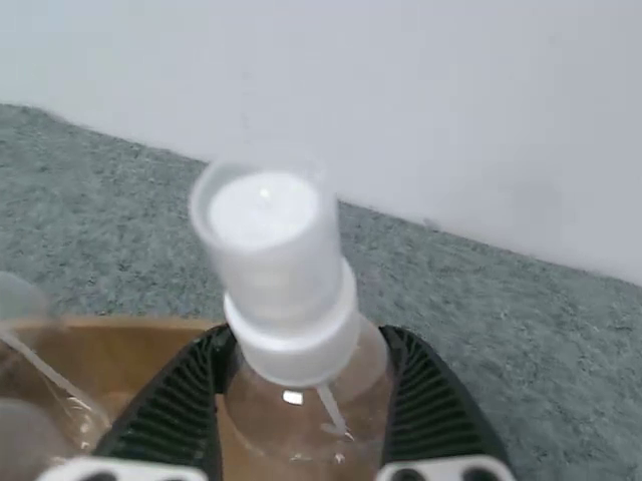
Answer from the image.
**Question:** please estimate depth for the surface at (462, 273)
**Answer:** 277mm

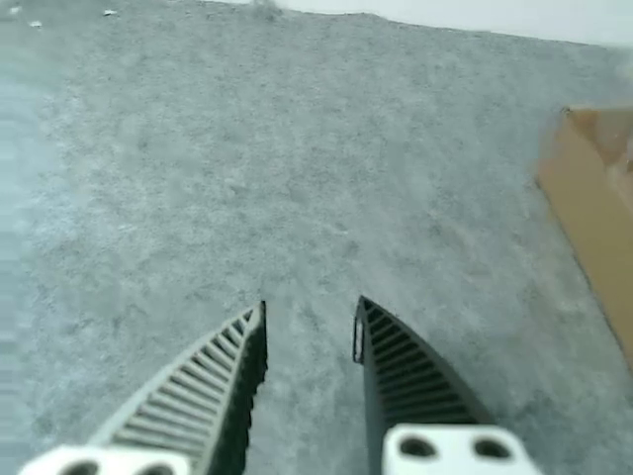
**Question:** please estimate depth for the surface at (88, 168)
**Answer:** 319mm

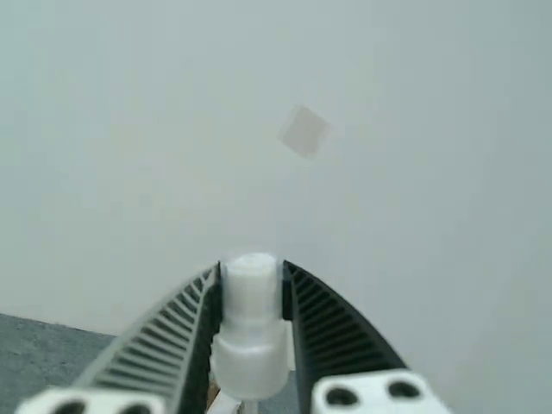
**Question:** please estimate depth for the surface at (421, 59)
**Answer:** 482mm

